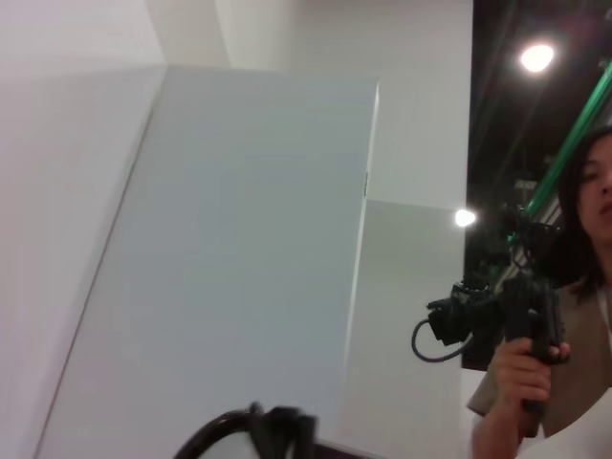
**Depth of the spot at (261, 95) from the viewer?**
1.02 m

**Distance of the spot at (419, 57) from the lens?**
2.35 m

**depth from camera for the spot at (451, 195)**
2.01 m

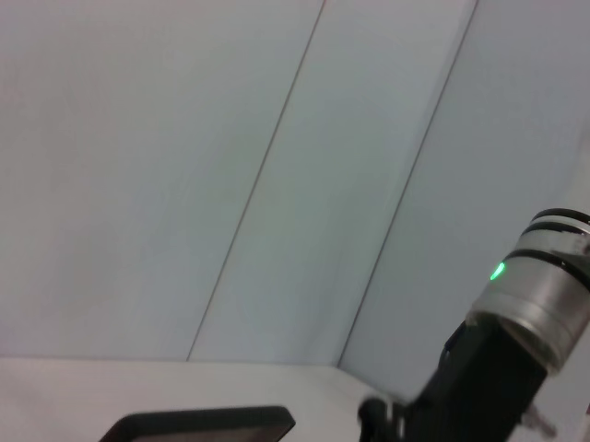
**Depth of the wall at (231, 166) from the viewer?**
0.68 m

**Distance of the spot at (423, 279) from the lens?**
0.97 m

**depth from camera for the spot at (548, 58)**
0.93 m

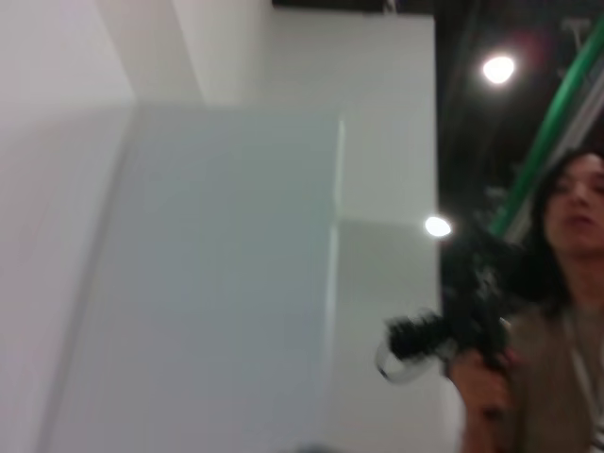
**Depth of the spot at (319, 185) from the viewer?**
0.98 m

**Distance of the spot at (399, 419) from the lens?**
1.60 m

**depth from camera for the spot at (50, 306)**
0.82 m

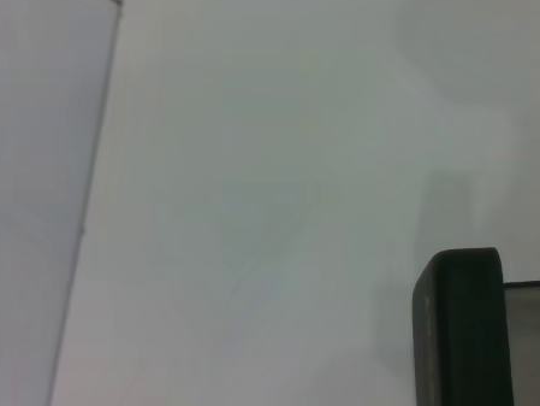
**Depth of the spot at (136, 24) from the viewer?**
0.45 m

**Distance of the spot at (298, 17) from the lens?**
0.38 m

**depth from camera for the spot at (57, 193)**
0.40 m

